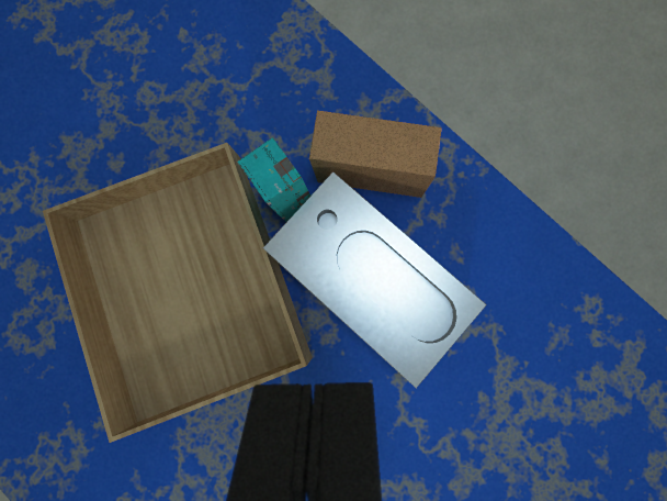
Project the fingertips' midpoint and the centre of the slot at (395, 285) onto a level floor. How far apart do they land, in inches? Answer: About 2.1 in.
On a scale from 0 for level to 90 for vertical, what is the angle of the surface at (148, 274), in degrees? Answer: About 0 degrees.
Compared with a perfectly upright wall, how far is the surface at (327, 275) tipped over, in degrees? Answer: About 90 degrees.
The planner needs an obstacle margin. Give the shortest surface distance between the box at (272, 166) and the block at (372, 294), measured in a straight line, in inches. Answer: About 0.2 in.
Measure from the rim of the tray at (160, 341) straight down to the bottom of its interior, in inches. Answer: About 1.6 in.
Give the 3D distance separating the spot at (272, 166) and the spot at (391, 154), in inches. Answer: About 3.8 in.
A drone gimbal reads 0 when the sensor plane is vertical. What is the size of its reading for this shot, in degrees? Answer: About 83 degrees.
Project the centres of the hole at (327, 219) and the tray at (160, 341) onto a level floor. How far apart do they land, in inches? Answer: About 5.8 in.
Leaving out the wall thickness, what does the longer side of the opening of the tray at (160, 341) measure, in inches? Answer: About 7.9 in.
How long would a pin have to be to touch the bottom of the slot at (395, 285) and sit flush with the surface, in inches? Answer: About 0.5 in.
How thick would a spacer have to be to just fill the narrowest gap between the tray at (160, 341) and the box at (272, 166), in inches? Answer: About 0.5 in.
